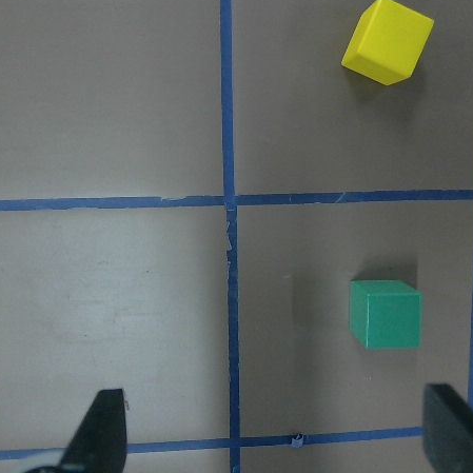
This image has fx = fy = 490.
> Does reaching the yellow cube located at x=389, y=38 mean moving the hand left or right?
right
> Looking at the image, how far left or right of the fingertips is the green cube located at x=385, y=314? A rough figure will do.
right: 12 centimeters
> From the fingertips, how far forward (along the gripper axis) is the green cube located at x=385, y=314? A rough figure will do.
26 centimeters
> Would a 10 centimeters advance of the TCP along its approach vector fall short of the yellow cube located at x=389, y=38? Return a boolean.
true
